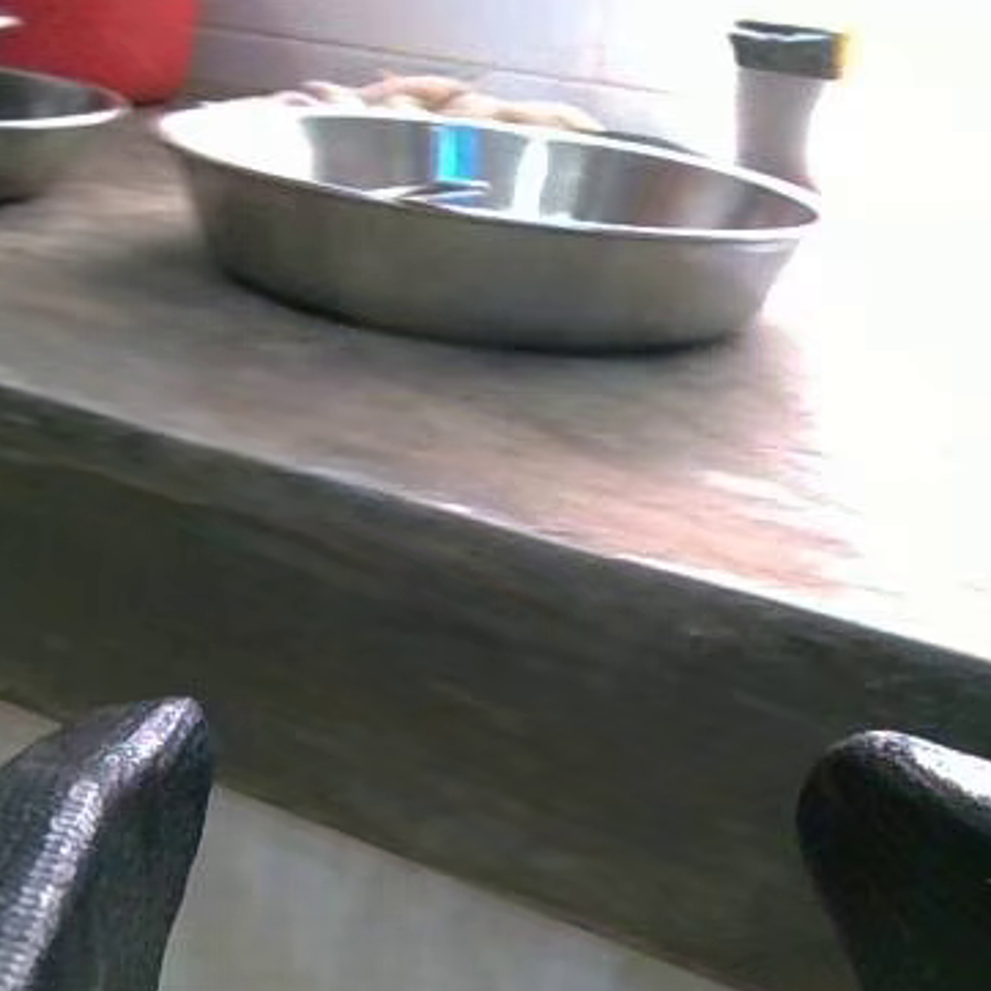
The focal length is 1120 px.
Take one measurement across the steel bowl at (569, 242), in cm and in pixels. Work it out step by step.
Physical span: about 14.5 cm
Edge pixels: (195, 201), (780, 266)
Span in pixels = sqrt((780 - 195)^2 + (266 - 201)^2) = 589 px
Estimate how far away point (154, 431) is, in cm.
20.1
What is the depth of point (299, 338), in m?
0.259
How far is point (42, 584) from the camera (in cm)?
22.8
